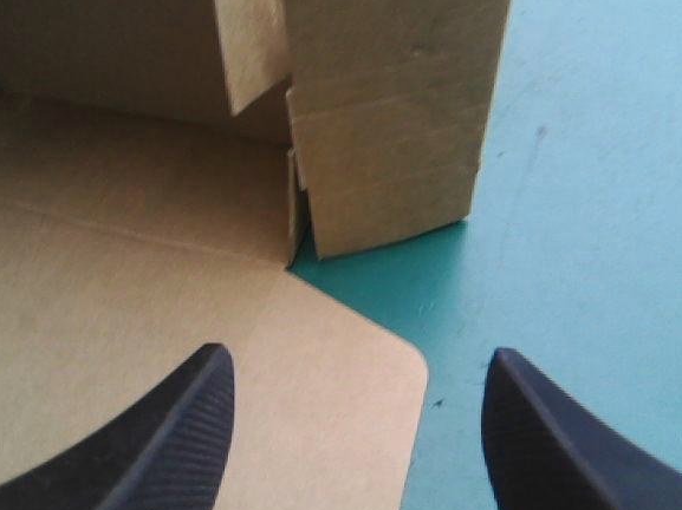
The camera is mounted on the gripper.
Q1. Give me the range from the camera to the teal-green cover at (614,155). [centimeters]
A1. 39.1

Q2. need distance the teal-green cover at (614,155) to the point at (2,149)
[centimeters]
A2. 42.7

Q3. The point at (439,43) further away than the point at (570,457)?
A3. yep

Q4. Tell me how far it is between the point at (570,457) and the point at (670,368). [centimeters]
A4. 26.6

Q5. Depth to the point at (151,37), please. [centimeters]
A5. 35.1

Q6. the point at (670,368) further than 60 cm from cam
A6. nope

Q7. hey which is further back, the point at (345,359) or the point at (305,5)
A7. point at (345,359)

